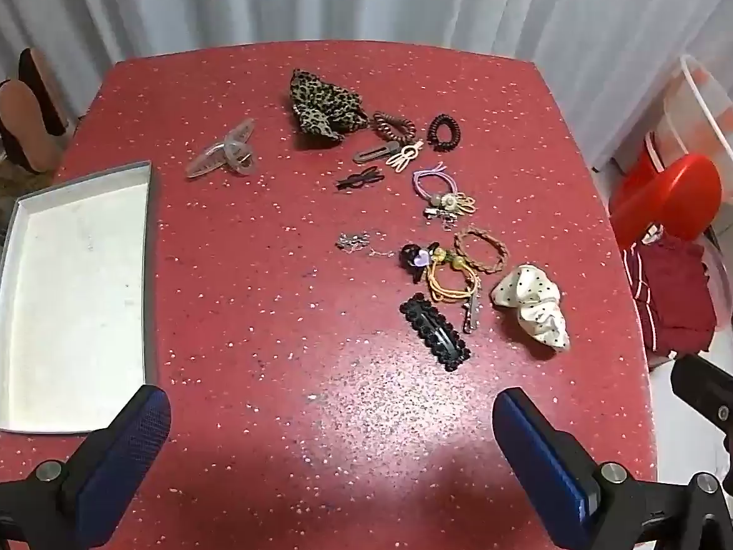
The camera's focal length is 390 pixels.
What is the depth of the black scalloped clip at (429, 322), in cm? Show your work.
Physical size: about 7.8 cm
Opposite edges: (410, 298), (461, 363)
Apparent size = sqrt((461 - 410)^2 + (363 - 298)^2) = 83 px
Distance = focal length * physical size / apparent size = 390 * 7.8 / 83 = 36.7 cm
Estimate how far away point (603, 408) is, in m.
0.318
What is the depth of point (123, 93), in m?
0.498
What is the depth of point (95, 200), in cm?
40.5
